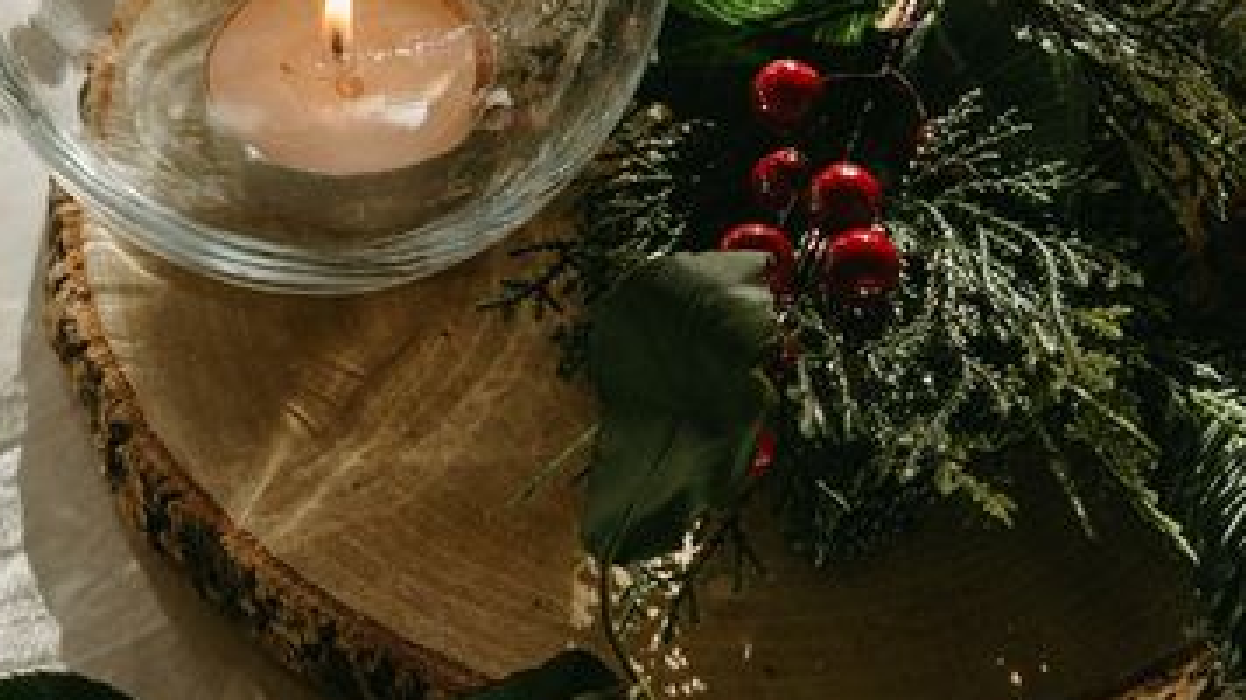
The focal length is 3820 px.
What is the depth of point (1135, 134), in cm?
56.8
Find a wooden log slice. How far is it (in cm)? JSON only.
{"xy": [498, 586], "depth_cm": 54.9}
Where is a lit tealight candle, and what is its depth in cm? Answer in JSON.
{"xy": [348, 71], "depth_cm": 57.5}
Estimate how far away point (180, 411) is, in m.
0.564
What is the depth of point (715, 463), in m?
0.483
